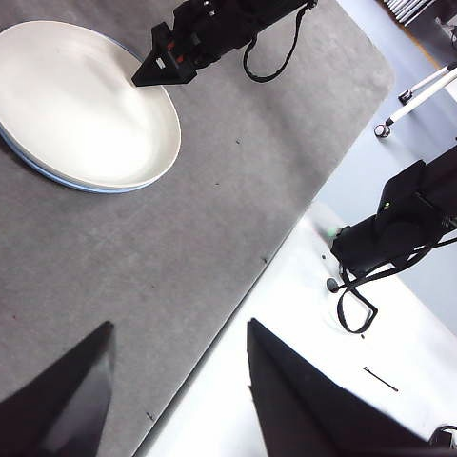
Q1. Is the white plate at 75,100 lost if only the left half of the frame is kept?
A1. no

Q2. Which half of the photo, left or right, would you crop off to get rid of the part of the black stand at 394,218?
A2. right

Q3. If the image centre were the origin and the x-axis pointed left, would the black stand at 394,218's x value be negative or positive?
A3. negative

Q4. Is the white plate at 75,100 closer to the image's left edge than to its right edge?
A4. yes

